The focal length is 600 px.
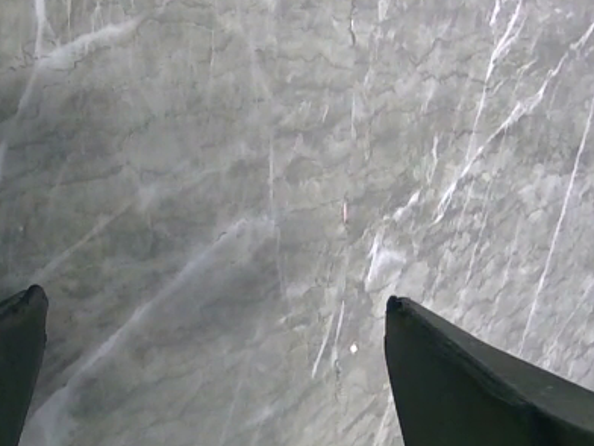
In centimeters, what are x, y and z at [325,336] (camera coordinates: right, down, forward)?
(1.0, 4.2, 22.4)

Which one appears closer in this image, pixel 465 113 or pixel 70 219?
pixel 70 219

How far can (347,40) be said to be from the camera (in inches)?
8.27

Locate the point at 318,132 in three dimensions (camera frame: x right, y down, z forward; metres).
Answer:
(0.007, -0.031, 0.207)

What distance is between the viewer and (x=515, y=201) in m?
0.31

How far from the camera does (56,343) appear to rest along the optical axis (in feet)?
0.50

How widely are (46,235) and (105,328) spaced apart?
0.105 ft

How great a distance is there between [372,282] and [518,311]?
0.13m

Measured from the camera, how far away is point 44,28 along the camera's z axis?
139 mm

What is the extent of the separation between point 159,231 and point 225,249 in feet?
0.08

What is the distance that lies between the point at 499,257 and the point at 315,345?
12.7cm

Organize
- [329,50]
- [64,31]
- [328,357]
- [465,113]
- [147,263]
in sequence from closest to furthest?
[64,31]
[147,263]
[329,50]
[328,357]
[465,113]

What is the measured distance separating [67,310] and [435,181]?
0.16 meters

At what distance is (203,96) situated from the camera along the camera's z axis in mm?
173

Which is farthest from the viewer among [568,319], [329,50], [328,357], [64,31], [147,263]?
[568,319]

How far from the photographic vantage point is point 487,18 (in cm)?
26.6

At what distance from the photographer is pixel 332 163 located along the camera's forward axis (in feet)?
0.70

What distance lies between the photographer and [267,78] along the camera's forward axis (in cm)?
18.9

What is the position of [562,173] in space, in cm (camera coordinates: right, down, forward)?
(14.3, -2.6, 33.6)

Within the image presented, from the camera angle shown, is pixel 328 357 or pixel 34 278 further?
pixel 328 357

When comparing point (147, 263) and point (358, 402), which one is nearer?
point (147, 263)

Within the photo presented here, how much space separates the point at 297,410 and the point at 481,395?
0.451 ft

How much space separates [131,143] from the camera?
6.26 inches
